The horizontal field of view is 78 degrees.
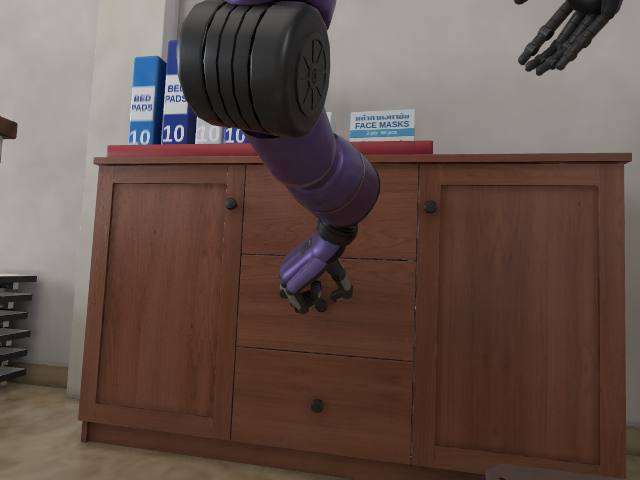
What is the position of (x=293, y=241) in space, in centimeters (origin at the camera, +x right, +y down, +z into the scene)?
(-7.4, 0.4, 109.1)

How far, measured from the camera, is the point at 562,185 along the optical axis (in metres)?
0.977

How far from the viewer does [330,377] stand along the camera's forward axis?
1.046m

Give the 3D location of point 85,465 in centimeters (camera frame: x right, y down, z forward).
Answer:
(-63.3, 60.8, 105.8)

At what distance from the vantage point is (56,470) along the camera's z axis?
3.370 ft

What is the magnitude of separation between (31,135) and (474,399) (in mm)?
2079

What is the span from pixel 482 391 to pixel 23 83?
2.258m

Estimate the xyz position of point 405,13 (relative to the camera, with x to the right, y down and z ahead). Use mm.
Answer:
(330, -874, 1513)

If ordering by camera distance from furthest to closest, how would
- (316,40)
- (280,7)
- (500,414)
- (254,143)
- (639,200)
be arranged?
(639,200)
(500,414)
(254,143)
(316,40)
(280,7)

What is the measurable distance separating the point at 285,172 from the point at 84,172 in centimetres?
160.8

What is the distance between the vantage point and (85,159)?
172.7 cm

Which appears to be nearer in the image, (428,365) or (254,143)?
(254,143)

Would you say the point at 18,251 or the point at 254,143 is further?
the point at 18,251

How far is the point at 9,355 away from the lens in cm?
158.6

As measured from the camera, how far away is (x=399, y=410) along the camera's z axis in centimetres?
100.8

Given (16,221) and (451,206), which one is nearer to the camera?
(451,206)

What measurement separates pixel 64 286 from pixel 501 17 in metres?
2.066

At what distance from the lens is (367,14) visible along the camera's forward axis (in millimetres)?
1541

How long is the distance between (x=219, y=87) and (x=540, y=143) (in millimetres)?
1376

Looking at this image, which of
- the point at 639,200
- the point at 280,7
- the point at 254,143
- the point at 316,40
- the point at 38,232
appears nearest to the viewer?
the point at 280,7

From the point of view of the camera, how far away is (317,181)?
51.0cm

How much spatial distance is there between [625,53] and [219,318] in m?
1.622

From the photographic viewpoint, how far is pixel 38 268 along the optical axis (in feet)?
5.677
